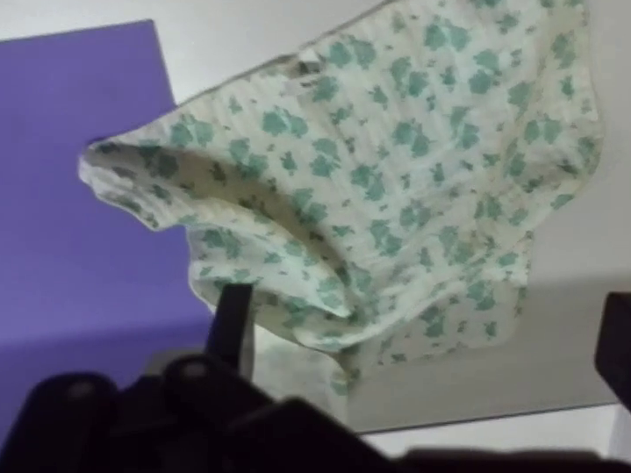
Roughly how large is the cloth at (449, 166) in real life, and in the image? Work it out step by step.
Actual size ≈ 27.5 cm
Edges: (195, 292), (595, 95)
Apparent size = sqrt((595 - 195)^2 + (292 - 95)^2) = 446 px
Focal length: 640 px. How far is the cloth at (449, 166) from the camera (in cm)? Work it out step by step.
Depth = focal length * actual size / apparent size = 640 * 27.5 / 446 = 39.5 cm
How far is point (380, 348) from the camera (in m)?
0.442
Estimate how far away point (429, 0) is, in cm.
35.4
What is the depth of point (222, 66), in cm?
35.9
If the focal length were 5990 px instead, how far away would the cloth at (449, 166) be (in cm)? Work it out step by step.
Depth = focal length * actual size / apparent size = 5990 * 27.5 / 446 = 369.3 cm
